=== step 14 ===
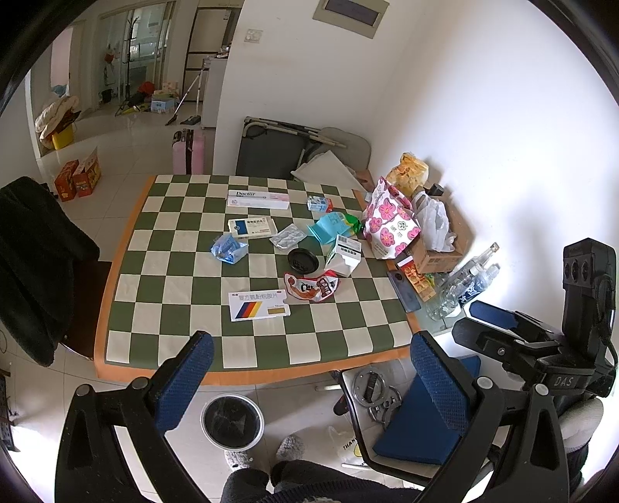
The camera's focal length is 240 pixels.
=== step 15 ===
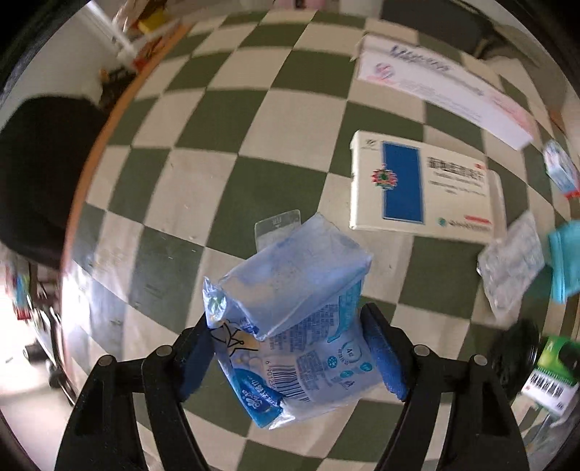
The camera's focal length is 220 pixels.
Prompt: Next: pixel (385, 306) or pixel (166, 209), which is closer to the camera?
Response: Measured from the camera, the closer of pixel (385, 306) and pixel (166, 209) is pixel (385, 306).

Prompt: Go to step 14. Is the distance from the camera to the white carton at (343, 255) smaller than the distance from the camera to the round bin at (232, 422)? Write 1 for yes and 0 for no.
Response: 1

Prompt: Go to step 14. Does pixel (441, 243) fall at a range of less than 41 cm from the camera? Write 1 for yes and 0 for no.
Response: 0

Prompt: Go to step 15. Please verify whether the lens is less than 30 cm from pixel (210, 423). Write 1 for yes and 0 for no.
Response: 1

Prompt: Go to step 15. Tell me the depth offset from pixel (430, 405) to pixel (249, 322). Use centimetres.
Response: The depth of pixel (249, 322) exceeds that of pixel (430, 405) by 5.3 cm.

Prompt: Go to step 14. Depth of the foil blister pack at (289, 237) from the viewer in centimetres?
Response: Looking through the camera, the foil blister pack at (289, 237) is about 74.4 cm away.

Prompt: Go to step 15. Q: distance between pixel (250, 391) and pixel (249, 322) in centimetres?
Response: The distance from pixel (250, 391) to pixel (249, 322) is 3.5 cm.

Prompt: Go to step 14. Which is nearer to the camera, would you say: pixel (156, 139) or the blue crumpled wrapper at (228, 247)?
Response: From the camera's viewpoint, the closer of pixel (156, 139) and the blue crumpled wrapper at (228, 247) is the blue crumpled wrapper at (228, 247).

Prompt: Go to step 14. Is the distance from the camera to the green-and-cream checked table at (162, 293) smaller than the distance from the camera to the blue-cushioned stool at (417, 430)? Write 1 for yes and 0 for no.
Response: 1

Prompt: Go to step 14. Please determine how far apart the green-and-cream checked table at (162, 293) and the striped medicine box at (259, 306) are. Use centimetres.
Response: The 3D distance between the green-and-cream checked table at (162, 293) and the striped medicine box at (259, 306) comes to 25.7 cm.

